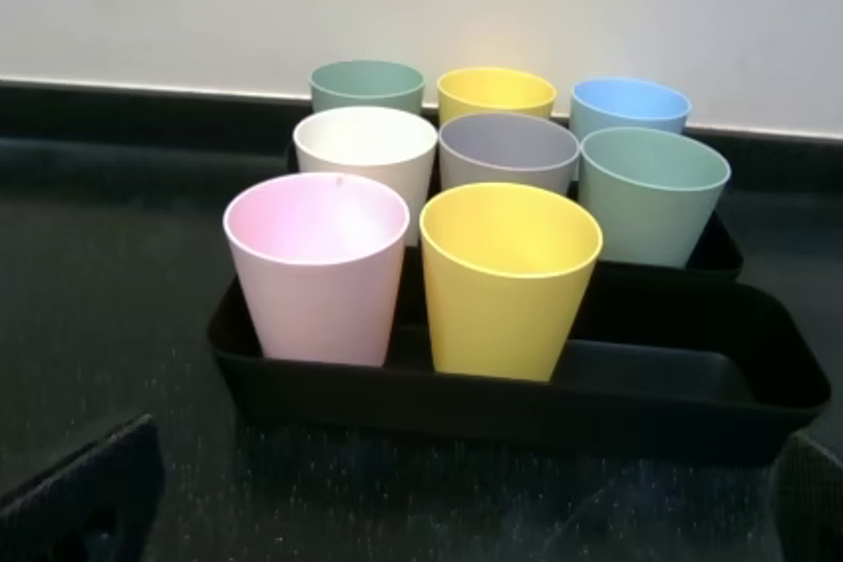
in this photo, which way does the tray seen at [686, 402] have to slide to end up at the pink cup: right or left?
=> left
If someone slid the tray seen at [686, 402] over to the pink cup, would it travel up or down in the frame?
=> up
With the gripper camera view in mind, would the pink cup be wider than 3 cm?
=> Yes.
